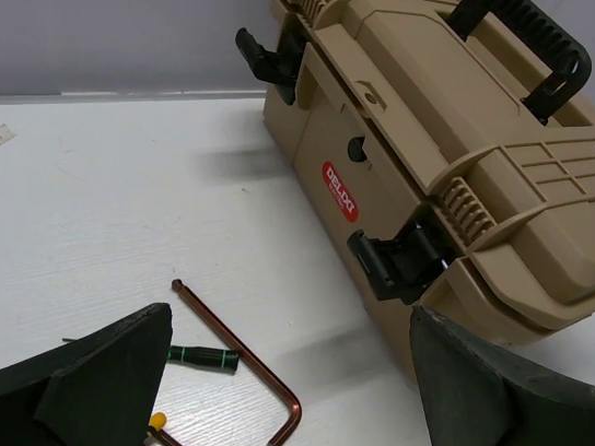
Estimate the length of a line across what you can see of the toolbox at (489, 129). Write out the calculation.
Real size ≈ 27.3 cm
Opposite edges: (323, 221), (588, 75)
Size in the image = √((588 − 323)² + (221 − 75)²) = 303 px
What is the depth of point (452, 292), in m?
0.317
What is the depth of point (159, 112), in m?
0.543
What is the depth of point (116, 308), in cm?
38.5
